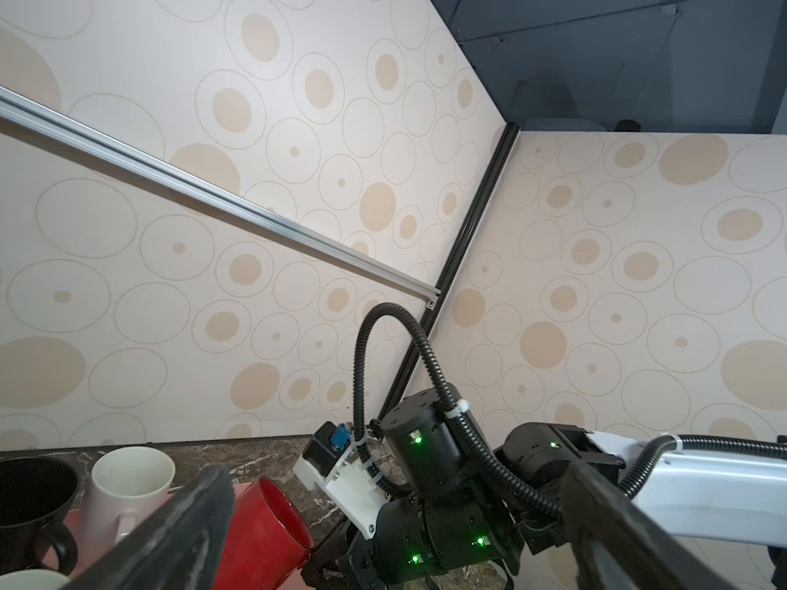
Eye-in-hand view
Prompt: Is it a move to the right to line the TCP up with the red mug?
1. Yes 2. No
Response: 2.

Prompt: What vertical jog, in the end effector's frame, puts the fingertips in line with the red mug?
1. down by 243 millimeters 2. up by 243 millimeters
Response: 1.

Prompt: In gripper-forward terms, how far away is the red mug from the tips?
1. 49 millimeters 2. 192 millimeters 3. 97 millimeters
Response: 3.

